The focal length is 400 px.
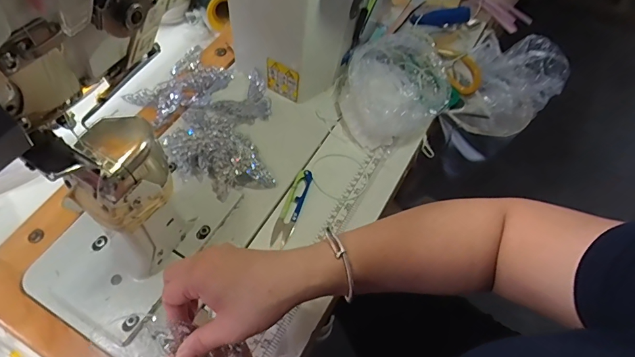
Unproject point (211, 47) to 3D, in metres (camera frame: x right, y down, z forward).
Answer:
(-0.159, -0.197, 0.597)

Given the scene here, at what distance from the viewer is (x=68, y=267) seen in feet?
1.387

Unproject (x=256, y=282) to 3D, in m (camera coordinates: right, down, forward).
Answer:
(-0.045, 0.076, 0.293)

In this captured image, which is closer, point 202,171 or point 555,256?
point 555,256

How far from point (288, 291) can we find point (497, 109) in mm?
469

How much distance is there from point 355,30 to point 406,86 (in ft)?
0.337

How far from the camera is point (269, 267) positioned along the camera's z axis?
30.6cm

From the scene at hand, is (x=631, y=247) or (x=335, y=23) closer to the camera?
(x=631, y=247)

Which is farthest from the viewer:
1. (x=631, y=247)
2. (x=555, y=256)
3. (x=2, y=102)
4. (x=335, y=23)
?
(x=335, y=23)

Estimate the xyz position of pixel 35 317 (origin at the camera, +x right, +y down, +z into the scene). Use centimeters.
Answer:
(-28.4, 14.0, 40.2)

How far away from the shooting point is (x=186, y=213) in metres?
0.457

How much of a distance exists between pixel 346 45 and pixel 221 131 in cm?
20.6

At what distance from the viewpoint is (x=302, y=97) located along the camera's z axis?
549 millimetres

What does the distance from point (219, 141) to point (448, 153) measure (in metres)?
0.367

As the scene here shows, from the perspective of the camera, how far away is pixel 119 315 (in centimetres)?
40.3

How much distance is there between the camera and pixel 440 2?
2.242 ft

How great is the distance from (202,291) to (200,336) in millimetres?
37

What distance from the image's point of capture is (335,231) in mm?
468

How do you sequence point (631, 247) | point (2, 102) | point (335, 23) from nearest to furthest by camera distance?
point (2, 102) → point (631, 247) → point (335, 23)

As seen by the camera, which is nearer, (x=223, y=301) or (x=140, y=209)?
(x=223, y=301)

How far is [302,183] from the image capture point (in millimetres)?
498

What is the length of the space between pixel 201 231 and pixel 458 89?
40.2 cm

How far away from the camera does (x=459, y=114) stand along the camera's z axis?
0.561 meters
